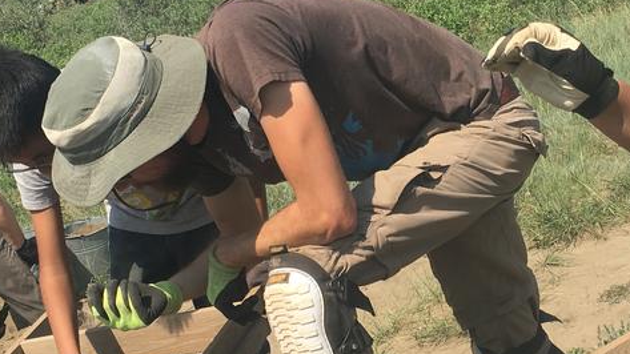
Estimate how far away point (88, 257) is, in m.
5.492
